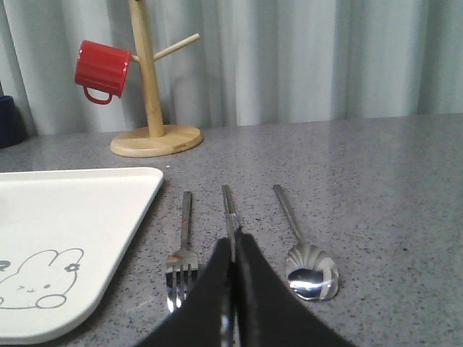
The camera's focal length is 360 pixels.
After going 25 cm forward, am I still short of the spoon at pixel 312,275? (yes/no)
no
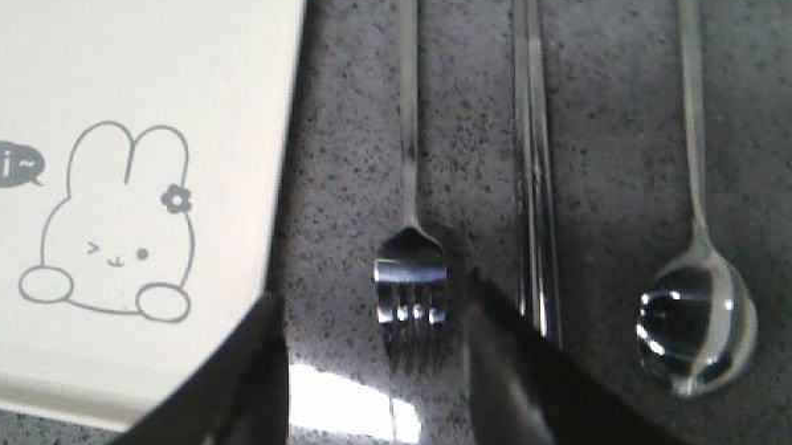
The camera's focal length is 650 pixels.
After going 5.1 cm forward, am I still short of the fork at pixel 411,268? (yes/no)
yes
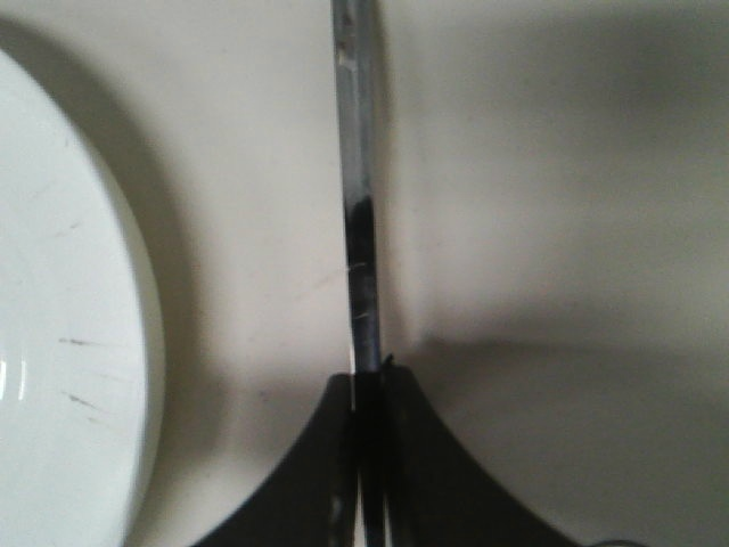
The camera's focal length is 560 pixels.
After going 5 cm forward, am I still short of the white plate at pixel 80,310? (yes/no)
no
